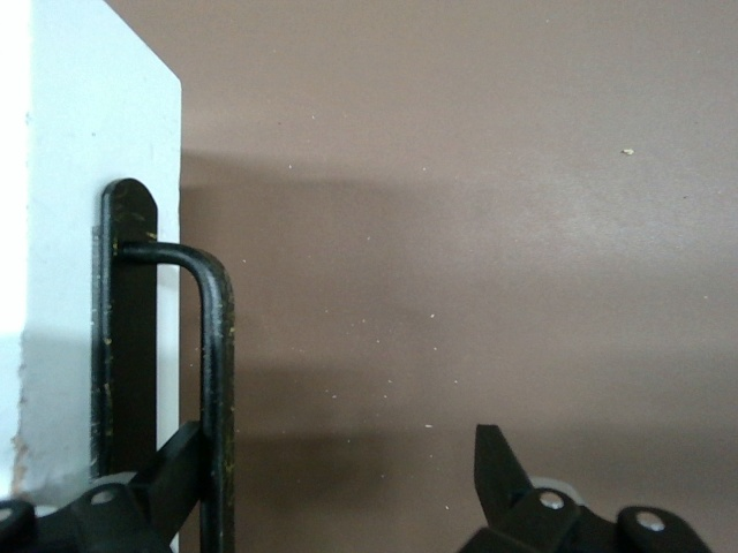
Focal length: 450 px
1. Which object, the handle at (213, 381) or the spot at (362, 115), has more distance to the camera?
The spot at (362, 115)
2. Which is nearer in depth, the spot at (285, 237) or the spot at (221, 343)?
The spot at (221, 343)
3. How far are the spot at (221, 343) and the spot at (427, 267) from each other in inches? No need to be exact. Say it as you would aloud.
Seven inches
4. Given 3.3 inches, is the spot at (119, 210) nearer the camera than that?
No
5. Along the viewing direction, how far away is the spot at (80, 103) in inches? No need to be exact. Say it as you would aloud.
Five inches
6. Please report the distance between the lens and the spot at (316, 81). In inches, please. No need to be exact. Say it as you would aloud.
Twelve inches
